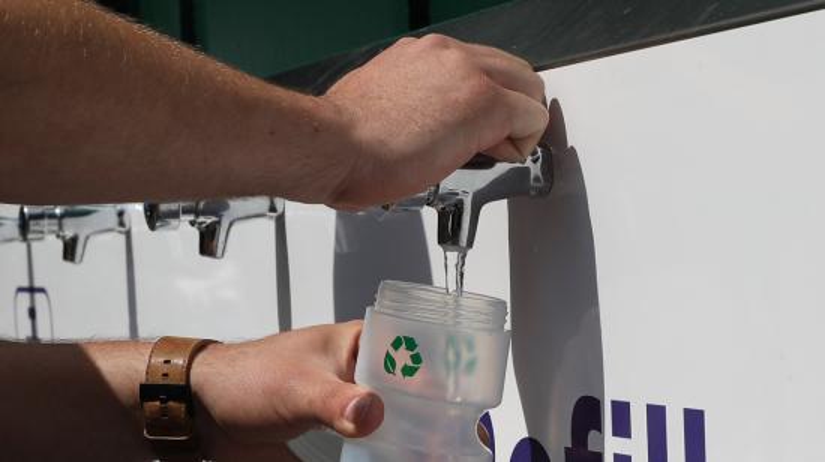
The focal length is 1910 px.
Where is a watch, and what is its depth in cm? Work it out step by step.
Pixel: (170, 393)
Opposite edges: (165, 450), (174, 338)
Apparent size = sqrt((174 - 165)^2 + (450 - 338)^2) = 112 px
Actual size ≈ 6.7 cm
Distance = focal length * actual size / apparent size = 1910 * 6.7 / 112 = 114.3 cm
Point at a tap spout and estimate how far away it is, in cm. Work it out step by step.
Pixel: (210, 218)
Opposite edges: (147, 222), (282, 212)
Apparent size = sqrt((282 - 147)^2 + (222 - 212)^2) = 135 px
Actual size ≈ 8.6 cm
Distance = focal length * actual size / apparent size = 1910 * 8.6 / 135 = 121.7 cm
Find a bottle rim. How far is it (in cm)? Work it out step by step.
Pixel: (440, 306)
Opposite edges: (377, 296), (506, 317)
Apparent size = sqrt((506 - 377)^2 + (317 - 296)^2) = 131 px
Actual size ≈ 6.3 cm
Distance = focal length * actual size / apparent size = 1910 * 6.3 / 131 = 91.9 cm
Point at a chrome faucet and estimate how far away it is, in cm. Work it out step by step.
Pixel: (479, 194)
Opposite edges: (386, 209), (551, 159)
Apparent size = sqrt((551 - 386)^2 + (209 - 159)^2) = 172 px
Actual size ≈ 8.9 cm
Distance = focal length * actual size / apparent size = 1910 * 8.9 / 172 = 98.8 cm
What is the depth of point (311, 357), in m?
1.04
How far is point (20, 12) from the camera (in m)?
0.85
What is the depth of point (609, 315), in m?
0.93
